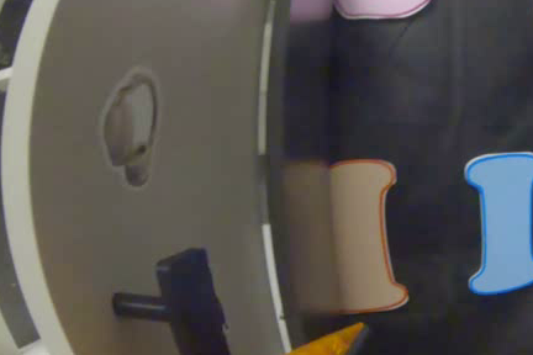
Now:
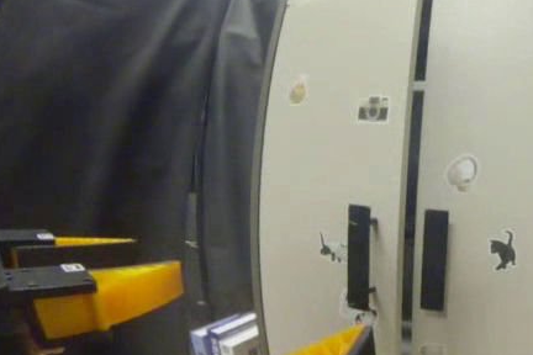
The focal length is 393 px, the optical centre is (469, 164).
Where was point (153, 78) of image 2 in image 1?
out of view
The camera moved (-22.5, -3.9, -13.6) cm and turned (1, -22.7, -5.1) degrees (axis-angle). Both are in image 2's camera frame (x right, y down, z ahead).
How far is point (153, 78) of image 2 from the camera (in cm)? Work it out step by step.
Same point in image 1: out of view, so can't triangulate
Estimated depth ≈ 69.5 cm
